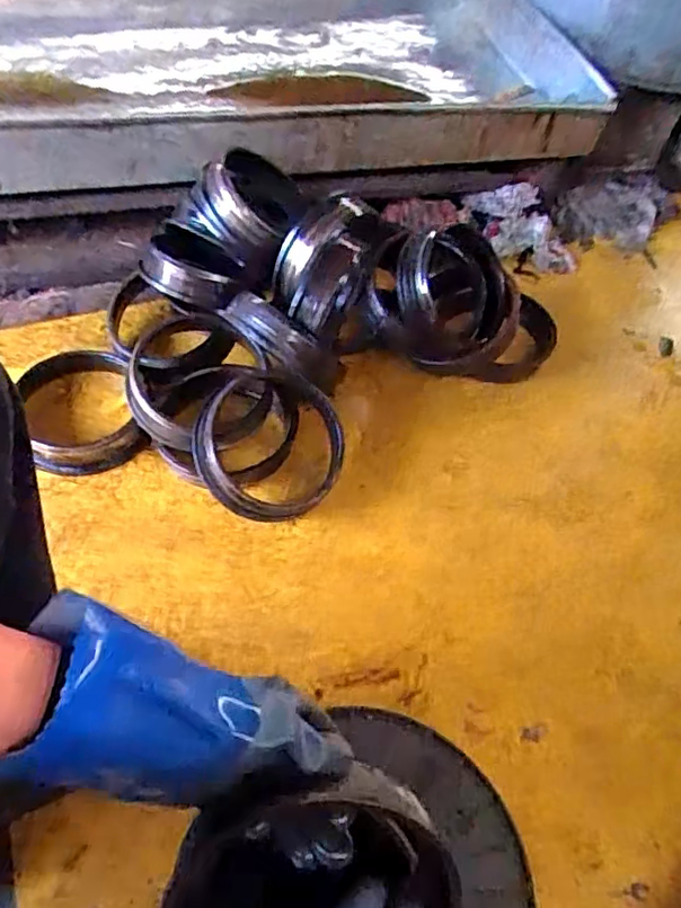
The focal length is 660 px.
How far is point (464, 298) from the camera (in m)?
0.83
